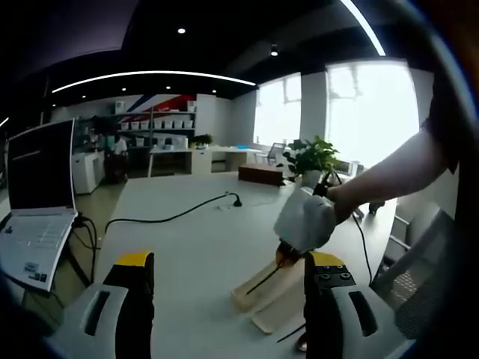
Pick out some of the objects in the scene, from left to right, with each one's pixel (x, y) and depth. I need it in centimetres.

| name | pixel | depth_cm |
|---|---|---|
| white desk | [200, 161] | 303.0 |
| white cabinet | [200, 161] | 303.2 |
| white desk | [201, 255] | 37.5 |
| green potted plant | [202, 141] | 331.3 |
| brown wooden box | [263, 173] | 104.1 |
| gray mesh chair | [276, 149] | 315.8 |
| green potted plant | [309, 161] | 96.8 |

